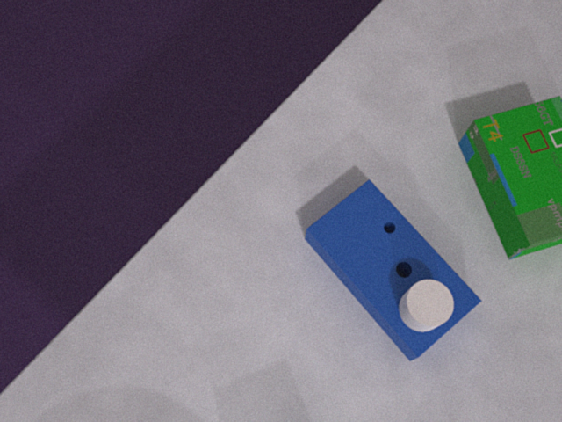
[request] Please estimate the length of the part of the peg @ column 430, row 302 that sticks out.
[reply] 0.03 metres
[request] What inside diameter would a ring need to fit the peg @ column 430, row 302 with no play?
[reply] 0.03 metres
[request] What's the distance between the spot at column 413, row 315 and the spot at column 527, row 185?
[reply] 0.14 metres
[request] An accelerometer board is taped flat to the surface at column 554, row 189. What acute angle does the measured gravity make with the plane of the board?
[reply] 90 deg
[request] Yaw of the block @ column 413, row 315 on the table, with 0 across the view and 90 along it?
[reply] 51 deg
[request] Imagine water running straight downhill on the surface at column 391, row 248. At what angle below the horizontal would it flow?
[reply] 0 deg
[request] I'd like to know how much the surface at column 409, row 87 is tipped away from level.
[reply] 0 deg
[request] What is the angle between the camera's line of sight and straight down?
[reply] 19 deg
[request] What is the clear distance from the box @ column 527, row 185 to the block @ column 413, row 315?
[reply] 0.05 metres
